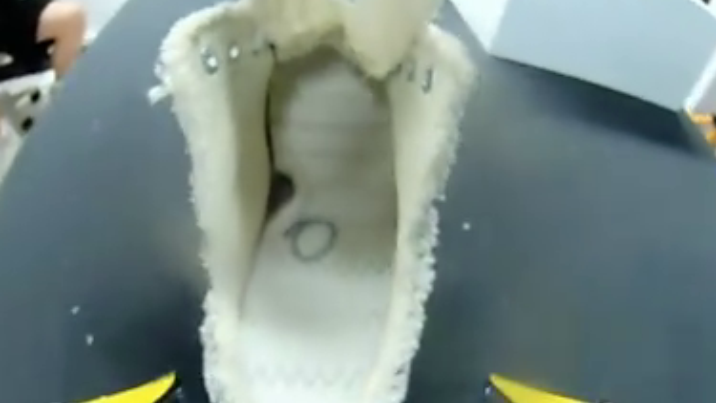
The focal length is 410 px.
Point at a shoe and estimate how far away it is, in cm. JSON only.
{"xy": [291, 230], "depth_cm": 18.2}
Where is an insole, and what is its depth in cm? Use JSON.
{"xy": [317, 298], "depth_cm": 16.3}
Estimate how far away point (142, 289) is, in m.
0.170
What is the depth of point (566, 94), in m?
0.303
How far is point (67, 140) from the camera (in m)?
0.220
